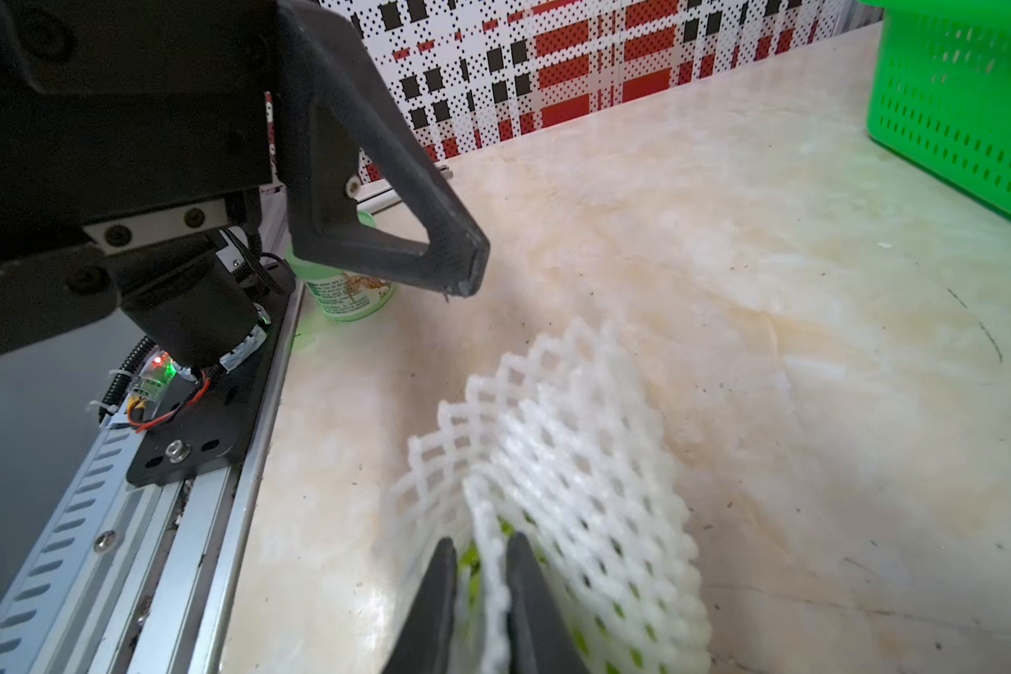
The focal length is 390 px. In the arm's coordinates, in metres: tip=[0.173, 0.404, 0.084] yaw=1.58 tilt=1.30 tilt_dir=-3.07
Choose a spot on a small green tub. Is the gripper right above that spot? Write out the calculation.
Small green tub: pixel (345, 295)
Where the gripper would land: (476, 564)
Offset right in the picture ≈ -0.106 m
Offset up in the picture ≈ 0.191 m
Picture right, in the arm's axes = (cos(yaw), sin(yaw)) = (cos(1.58), sin(1.58)) = (-0.009, 1.000)
Picture up, in the arm's axes = (-sin(yaw), cos(yaw)) = (-1.000, -0.009)
Move = offset right × picture right + offset up × picture up = -0.106 × (-0.009, 1.000) + 0.191 × (-1.000, -0.009) = (-0.190, -0.108) m
Goal = tip + move = (0.173, 0.404) + (-0.190, -0.108) = (-0.017, 0.296) m
Length of the move = √((-0.190)² + (-0.108)²) = 0.219 m
Lined up (within 0.02 m)? 0.219 ≥ 0.02, so no
